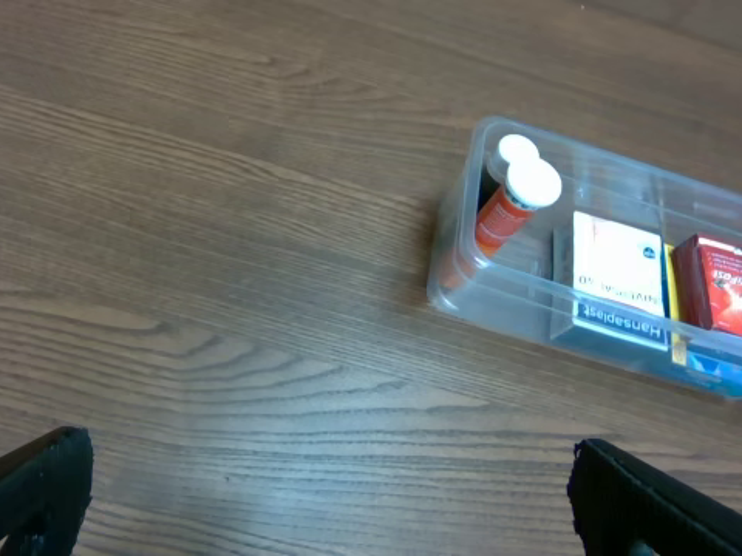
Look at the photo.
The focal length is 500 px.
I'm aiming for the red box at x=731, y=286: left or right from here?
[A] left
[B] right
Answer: B
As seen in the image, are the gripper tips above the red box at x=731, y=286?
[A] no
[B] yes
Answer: A
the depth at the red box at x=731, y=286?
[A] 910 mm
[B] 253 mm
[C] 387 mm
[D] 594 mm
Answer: C
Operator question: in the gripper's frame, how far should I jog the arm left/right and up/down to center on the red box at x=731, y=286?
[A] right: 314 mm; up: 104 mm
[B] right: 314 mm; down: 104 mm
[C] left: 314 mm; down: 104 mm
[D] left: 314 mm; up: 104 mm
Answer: B
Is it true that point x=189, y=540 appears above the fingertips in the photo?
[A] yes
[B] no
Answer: B
